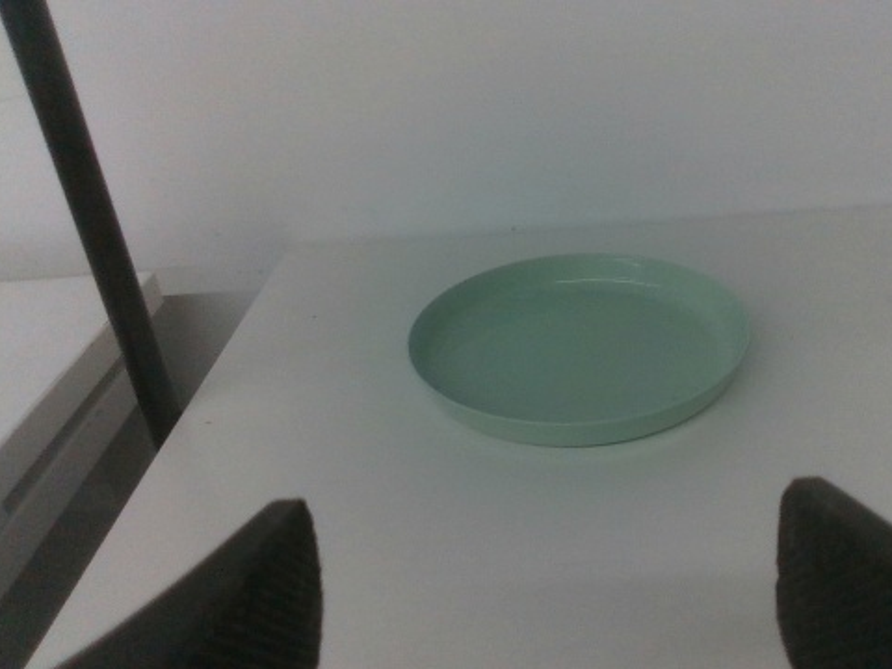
What's the distance between the gripper's fingertips and the green bowl at [578, 348]?
14.4 inches
With 5 inches more along my pointing direction, would I still be short of the dark pole at [91, 205]? (yes/no)
yes
Sideways adjustment for the dark pole at [91, 205]?
left: 8.1 inches
